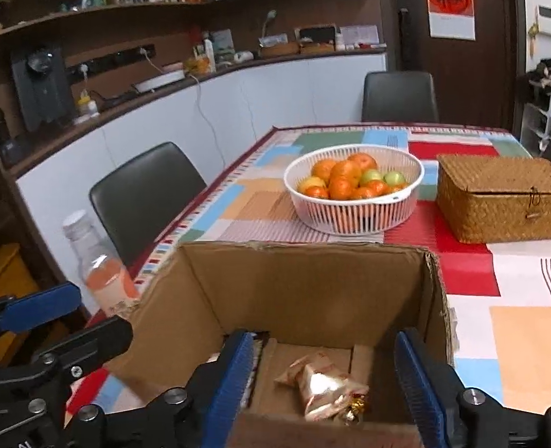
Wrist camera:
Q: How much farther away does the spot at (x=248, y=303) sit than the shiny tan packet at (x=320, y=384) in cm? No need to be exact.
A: 6
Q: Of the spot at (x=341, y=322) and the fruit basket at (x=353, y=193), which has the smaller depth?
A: spot at (x=341, y=322)
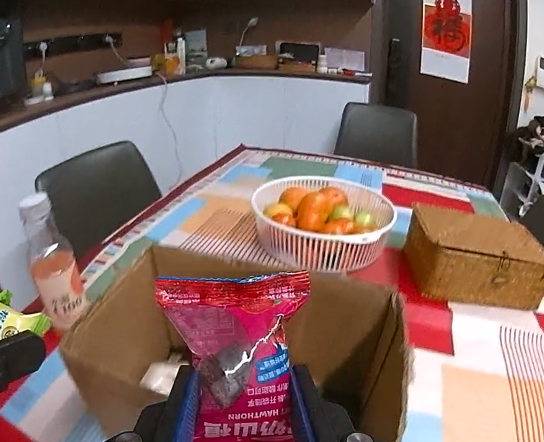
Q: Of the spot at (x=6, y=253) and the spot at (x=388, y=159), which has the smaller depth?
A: spot at (x=6, y=253)
